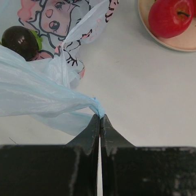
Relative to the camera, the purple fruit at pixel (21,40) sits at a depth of 30 centimetres.
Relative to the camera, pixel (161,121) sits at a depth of 32 centimetres.
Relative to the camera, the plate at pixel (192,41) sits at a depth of 34 centimetres.
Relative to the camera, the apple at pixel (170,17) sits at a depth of 29 centimetres.
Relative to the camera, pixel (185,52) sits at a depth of 34 centimetres.
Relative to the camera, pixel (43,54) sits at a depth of 35 centimetres.
